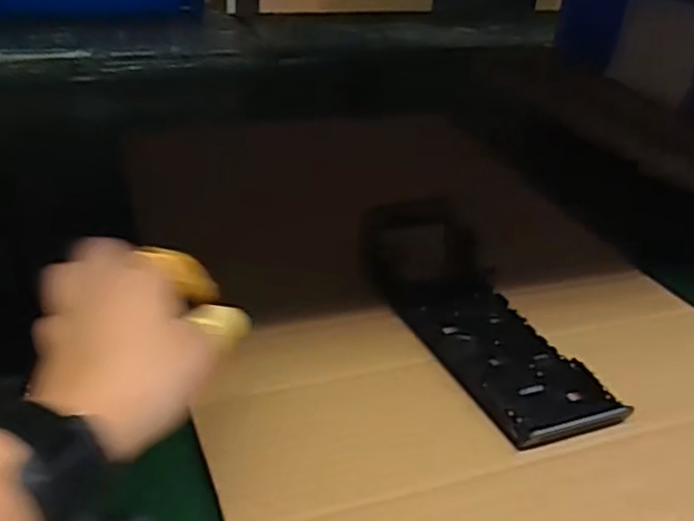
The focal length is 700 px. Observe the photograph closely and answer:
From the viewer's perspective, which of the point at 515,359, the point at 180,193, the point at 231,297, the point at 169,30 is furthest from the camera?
the point at 169,30

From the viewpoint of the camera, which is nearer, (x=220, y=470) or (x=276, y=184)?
(x=220, y=470)

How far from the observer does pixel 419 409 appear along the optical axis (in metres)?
0.423

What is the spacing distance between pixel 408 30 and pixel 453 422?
1021 millimetres

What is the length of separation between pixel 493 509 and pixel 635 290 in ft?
0.883

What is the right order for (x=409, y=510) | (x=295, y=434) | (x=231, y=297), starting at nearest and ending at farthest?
(x=409, y=510), (x=295, y=434), (x=231, y=297)

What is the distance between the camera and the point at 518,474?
380 millimetres

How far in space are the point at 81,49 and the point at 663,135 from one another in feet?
2.518

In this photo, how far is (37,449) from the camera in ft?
0.735

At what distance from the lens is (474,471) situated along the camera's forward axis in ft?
1.261

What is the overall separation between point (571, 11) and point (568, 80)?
0.086m

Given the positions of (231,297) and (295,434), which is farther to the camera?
(231,297)

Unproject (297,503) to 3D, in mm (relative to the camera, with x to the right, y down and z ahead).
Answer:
(-26, 124, 356)

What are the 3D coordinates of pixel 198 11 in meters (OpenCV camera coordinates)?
(-0.341, -0.570, 1.585)

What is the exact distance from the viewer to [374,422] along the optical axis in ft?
1.357

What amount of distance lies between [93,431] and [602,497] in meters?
0.260

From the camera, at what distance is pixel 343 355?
461 millimetres

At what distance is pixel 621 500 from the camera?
1.212ft

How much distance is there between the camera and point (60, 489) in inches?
9.03

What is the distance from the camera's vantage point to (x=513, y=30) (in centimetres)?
132.7

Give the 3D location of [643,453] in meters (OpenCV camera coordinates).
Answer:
(0.163, 0.107, 0.404)

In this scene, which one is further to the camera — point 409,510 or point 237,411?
point 237,411

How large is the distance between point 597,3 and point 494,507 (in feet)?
2.102
